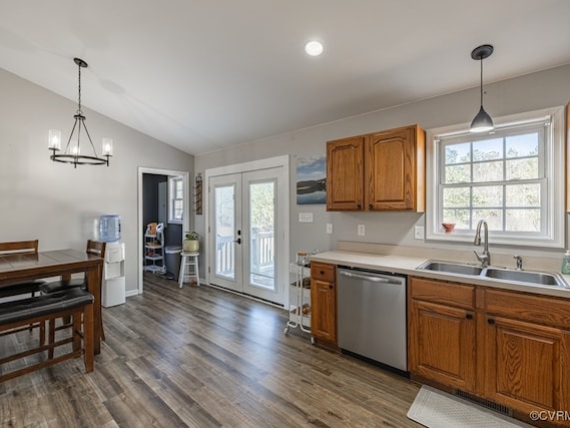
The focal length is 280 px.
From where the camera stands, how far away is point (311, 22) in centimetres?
209

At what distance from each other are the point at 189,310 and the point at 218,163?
2.44m

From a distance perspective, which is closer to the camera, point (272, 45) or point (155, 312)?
point (272, 45)

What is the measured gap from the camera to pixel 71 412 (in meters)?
1.88

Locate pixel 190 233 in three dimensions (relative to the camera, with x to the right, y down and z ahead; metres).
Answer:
(-1.78, 0.36, 5.21)

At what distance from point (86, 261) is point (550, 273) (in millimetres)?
3861

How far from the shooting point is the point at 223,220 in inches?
191

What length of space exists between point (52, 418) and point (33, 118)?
142 inches

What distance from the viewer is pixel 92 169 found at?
160 inches

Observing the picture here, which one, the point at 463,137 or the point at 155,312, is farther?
the point at 155,312

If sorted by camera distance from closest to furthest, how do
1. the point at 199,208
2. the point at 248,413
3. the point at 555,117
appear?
the point at 248,413, the point at 555,117, the point at 199,208

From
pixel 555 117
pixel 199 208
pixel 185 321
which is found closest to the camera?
pixel 555 117

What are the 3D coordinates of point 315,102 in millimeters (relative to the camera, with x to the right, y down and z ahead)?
(323, -1221, 3120)

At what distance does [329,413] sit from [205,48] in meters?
3.09

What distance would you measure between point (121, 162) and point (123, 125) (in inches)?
23.4

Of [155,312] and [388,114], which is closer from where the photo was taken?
[388,114]

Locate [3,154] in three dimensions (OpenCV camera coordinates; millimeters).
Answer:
(-3510, -736, 3345)

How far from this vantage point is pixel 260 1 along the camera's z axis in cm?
197

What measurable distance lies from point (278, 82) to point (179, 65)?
39.9 inches

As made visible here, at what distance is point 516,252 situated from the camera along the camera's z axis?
2.44 m

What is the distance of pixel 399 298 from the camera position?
237cm

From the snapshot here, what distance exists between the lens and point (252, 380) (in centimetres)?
231

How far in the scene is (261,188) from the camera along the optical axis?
4.25 metres
